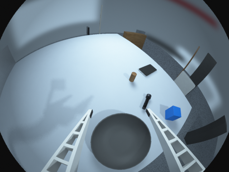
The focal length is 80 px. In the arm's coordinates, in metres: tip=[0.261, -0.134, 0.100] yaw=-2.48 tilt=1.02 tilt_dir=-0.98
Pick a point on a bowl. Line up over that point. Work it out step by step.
Bowl: pixel (121, 141)
Going straight down, the gripper lands at: (110, 124)
Offset right in the picture ≈ 0.037 m
Offset up in the picture ≈ -0.058 m
Picture right, in the arm's axes = (cos(yaw), sin(yaw)) = (cos(-2.48), sin(-2.48)) = (-0.789, -0.614)
Picture up, in the arm's axes = (-sin(yaw), cos(yaw)) = (0.614, -0.789)
Move = offset right × picture right + offset up × picture up = 0.037 × (-0.789, -0.614) + (-0.058) × (0.614, -0.789) = (-0.065, 0.023) m
New position = tip + move = (0.261, -0.134) + (-0.065, 0.023) = (0.196, -0.111) m
Length of the move = √((-0.065)² + 0.023²) = 0.069 m
Lined up to begin with (within 0.02 m)? 0.069 ≥ 0.02, so no
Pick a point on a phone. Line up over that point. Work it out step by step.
Phone: pixel (147, 70)
Going straight down, the gripper lands at: (110, 124)
Offset right in the picture ≈ 0.227 m
Offset up in the picture ≈ 0.314 m
Picture right, in the arm's axes = (cos(yaw), sin(yaw)) = (cos(-2.48), sin(-2.48)) = (-0.789, -0.614)
Picture up, in the arm's axes = (-sin(yaw), cos(yaw)) = (0.614, -0.789)
Move = offset right × picture right + offset up × picture up = 0.227 × (-0.789, -0.614) + 0.314 × (0.614, -0.789) = (0.014, -0.387) m
New position = tip + move = (0.261, -0.134) + (0.014, -0.387) = (0.275, -0.521) m
Length of the move = √(0.014² + (-0.387)²) = 0.387 m
Lined up to begin with (within 0.02 m)? 0.387 ≥ 0.02, so no
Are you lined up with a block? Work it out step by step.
Block: pixel (173, 113)
Going straight down, the gripper lands at: (110, 124)
Offset right in the picture ≈ 0.253 m
Offset up in the picture ≈ 0.017 m
Picture right, in the arm's axes = (cos(yaw), sin(yaw)) = (cos(-2.48), sin(-2.48)) = (-0.789, -0.614)
Picture up, in the arm's axes = (-sin(yaw), cos(yaw)) = (0.614, -0.789)
Move = offset right × picture right + offset up × picture up = 0.253 × (-0.789, -0.614) + 0.017 × (0.614, -0.789) = (-0.189, -0.169) m
New position = tip + move = (0.261, -0.134) + (-0.189, -0.169) = (0.072, -0.303) m
Length of the move = √((-0.189)² + (-0.169)²) = 0.254 m
Lined up (within 0.02 m)? 0.254 ≥ 0.02, so no
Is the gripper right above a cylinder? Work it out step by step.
Cylinder: pixel (132, 76)
Going straight down, the gripper lands at: (110, 124)
Offset right in the picture ≈ 0.097 m
Offset up in the picture ≈ 0.209 m
Picture right, in the arm's axes = (cos(yaw), sin(yaw)) = (cos(-2.48), sin(-2.48)) = (-0.789, -0.614)
Picture up, in the arm's axes = (-sin(yaw), cos(yaw)) = (0.614, -0.789)
Move = offset right × picture right + offset up × picture up = 0.097 × (-0.789, -0.614) + 0.209 × (0.614, -0.789) = (0.052, -0.224) m
New position = tip + move = (0.261, -0.134) + (0.052, -0.224) = (0.313, -0.358) m
Length of the move = √(0.052² + (-0.224)²) = 0.230 m
Lined up (within 0.02 m)? 0.230 ≥ 0.02, so no
